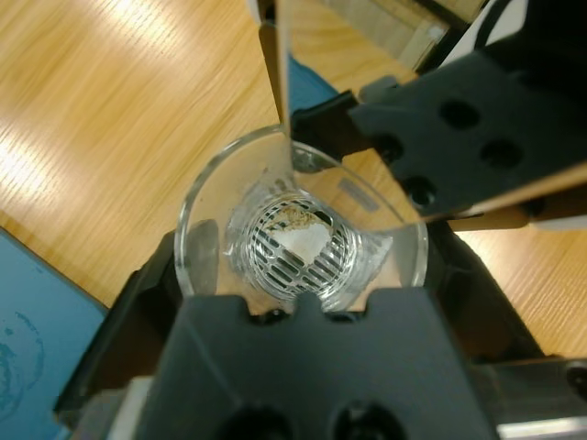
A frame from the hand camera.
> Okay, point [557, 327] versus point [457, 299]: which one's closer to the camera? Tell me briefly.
That would be point [457, 299].
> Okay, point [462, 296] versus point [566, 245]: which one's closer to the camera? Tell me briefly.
That would be point [462, 296].
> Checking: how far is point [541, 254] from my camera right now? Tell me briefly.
It's about 189mm away.
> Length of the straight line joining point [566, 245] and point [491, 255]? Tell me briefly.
Looks like 57mm.
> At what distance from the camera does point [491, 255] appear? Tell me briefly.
Roughly 188mm.
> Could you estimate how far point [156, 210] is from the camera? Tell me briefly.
Roughly 185mm from the viewpoint.
